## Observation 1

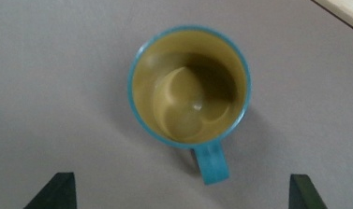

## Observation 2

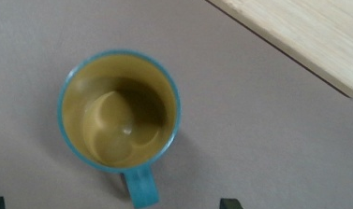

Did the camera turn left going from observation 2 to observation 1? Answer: Yes.
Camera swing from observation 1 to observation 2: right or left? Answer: Right.
